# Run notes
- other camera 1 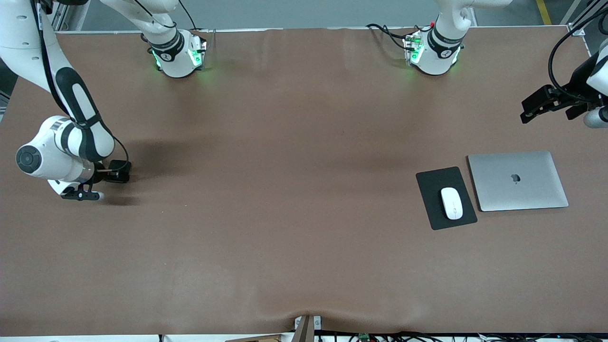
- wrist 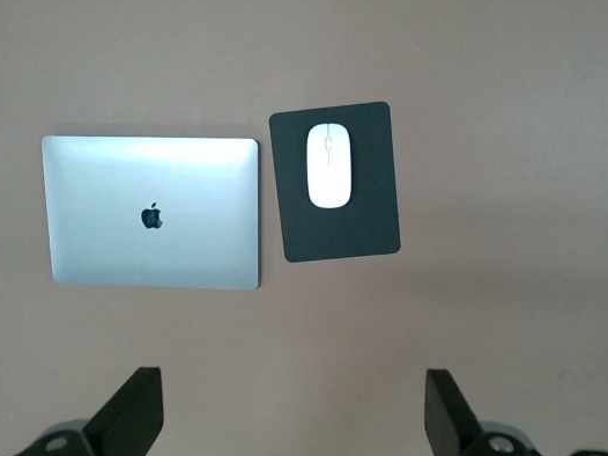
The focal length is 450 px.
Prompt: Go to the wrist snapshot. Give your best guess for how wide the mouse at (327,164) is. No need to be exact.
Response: Around 58 mm

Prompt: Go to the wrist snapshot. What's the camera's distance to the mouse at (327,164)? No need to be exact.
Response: Around 596 mm

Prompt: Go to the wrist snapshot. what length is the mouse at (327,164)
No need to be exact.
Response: Around 110 mm

